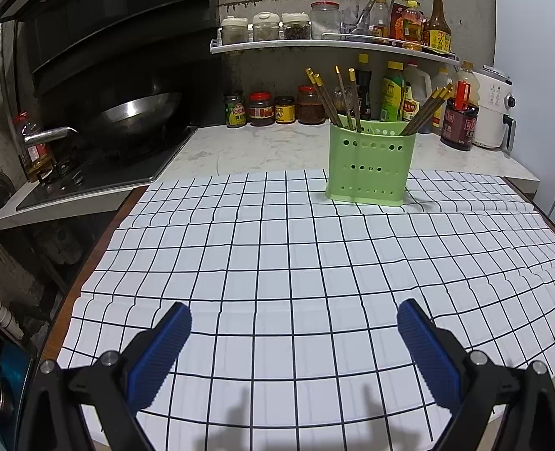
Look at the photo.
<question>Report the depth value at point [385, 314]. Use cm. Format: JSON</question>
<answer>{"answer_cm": 25.2}</answer>
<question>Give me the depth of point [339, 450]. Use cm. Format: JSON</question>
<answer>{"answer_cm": 14.6}</answer>
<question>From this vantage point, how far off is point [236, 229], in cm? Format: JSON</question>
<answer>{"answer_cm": 38.0}</answer>
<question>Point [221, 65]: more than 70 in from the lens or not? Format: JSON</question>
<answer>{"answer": false}</answer>
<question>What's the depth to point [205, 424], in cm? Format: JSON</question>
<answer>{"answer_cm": 17.0}</answer>
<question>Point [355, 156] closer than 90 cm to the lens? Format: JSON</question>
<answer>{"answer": true}</answer>
